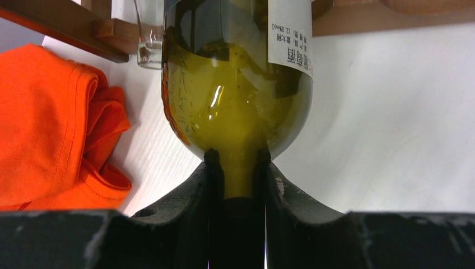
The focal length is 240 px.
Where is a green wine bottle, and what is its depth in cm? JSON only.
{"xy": [236, 84], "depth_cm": 10.6}
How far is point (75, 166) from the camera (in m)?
0.195
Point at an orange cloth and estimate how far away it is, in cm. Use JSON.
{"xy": [65, 121], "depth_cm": 18.8}
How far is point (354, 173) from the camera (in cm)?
17.9
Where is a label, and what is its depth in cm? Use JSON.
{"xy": [289, 12], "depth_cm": 11.4}
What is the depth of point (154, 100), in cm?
23.0
